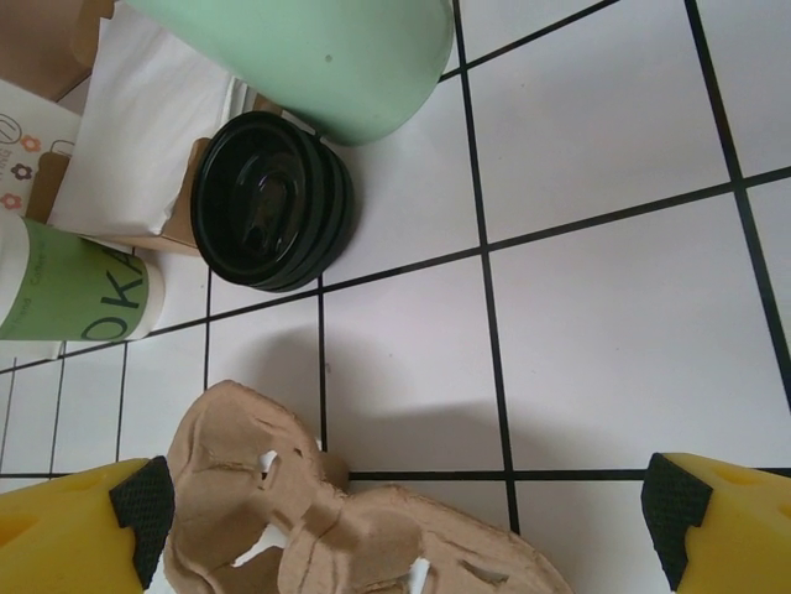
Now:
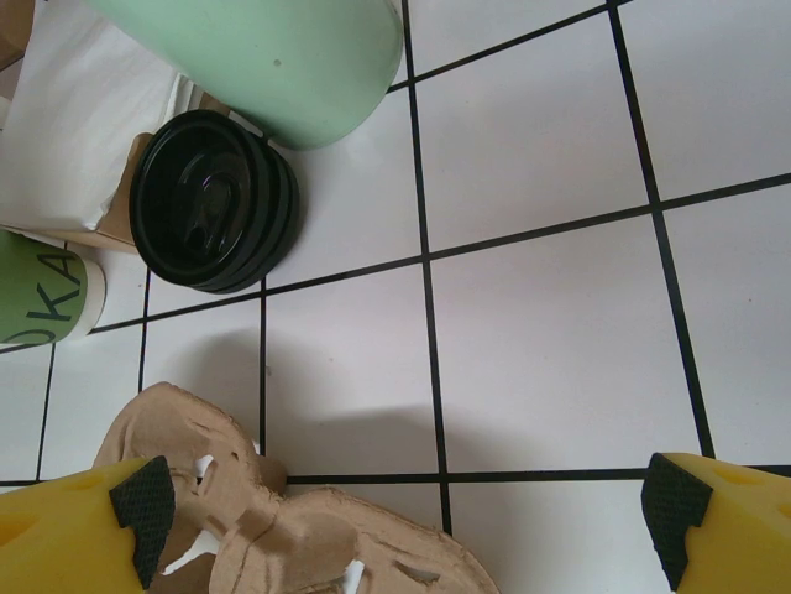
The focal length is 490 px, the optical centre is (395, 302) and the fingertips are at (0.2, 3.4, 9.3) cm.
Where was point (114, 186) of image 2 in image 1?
[176, 191]
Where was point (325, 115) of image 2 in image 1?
[377, 109]
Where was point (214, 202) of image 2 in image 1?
[270, 202]
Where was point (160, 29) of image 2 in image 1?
[215, 33]
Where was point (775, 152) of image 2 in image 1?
out of view
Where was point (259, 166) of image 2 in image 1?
[314, 164]
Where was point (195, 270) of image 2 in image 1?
[255, 269]
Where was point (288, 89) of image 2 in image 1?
[339, 85]
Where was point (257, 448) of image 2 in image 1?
[319, 444]
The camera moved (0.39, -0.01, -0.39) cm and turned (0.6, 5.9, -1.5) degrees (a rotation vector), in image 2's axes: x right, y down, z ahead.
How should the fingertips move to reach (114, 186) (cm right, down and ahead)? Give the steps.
Same point in image 1: (176, 191)
Lens distortion: small
Without the rotation = (176, 191) rotated by (-0.6, -5.9, 1.5) degrees = (116, 184)
Parallax in x = 116 - 114 = 2 px, too small to triangulate
Depth ~ 27.1 cm
Right of the camera ~ -15.7 cm
Down from the camera ~ -6.5 cm
Offset = (right, down, depth) - fingertips = (-15.7, -6.5, 27.1) - (0.2, 3.4, 9.3) = (-15.9, -9.9, 17.8) cm
Between the fingers? no
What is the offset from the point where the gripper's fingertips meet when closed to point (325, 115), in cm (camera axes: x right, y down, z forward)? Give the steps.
Same point in image 1: (377, 109)
Lens distortion: small
Without the rotation = (377, 109) rotated by (-0.6, -5.9, 1.5) degrees = (331, 112)
Parallax in x = 331 - 325 = 6 px, too small to triangulate
Depth ~ 26.3 cm
Right of the camera = (x - centre x) * depth / focal length = (325 - 395) * 26.3 / 490 = -3.8 cm
Down from the camera = (y - centre y) * depth / focal length = (115 - 302) * 26.3 / 490 = -10.0 cm
Offset = (right, down, depth) - fingertips = (-3.8, -10.0, 26.3) - (0.2, 3.4, 9.3) = (-4.0, -13.4, 17.0) cm
Between the fingers? no
